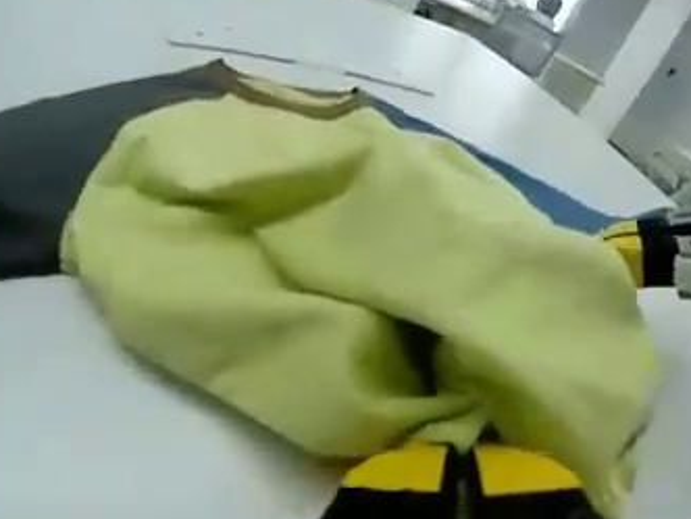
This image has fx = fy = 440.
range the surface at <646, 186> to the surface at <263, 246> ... 64.5 cm
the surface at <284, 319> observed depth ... 13.0 cm
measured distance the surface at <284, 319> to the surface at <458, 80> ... 53.7 cm
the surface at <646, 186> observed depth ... 56.5 cm
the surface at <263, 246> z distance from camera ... 16.9 cm
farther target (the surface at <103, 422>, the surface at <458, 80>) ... The surface at <458, 80>
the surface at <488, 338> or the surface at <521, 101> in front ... The surface at <488, 338>
